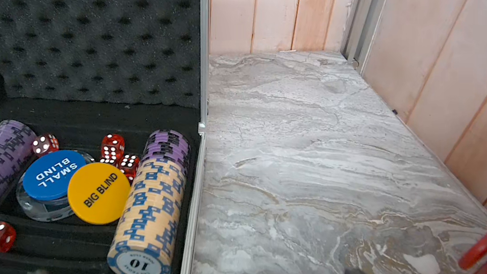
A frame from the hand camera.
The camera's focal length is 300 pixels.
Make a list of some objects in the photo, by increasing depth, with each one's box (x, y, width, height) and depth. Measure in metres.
- yellow poker chip: [117, 206, 60, 25], 0.194 m
- yellow poker chip: [125, 192, 56, 24], 0.203 m
- yellow poker chip: [136, 162, 48, 16], 0.223 m
- yellow poker chip: [68, 162, 62, 63], 0.235 m
- purple poker chip: [146, 130, 43, 18], 0.255 m
- red die: [118, 154, 22, 28], 0.258 m
- red die: [100, 134, 25, 31], 0.259 m
- red die: [32, 134, 28, 22], 0.260 m

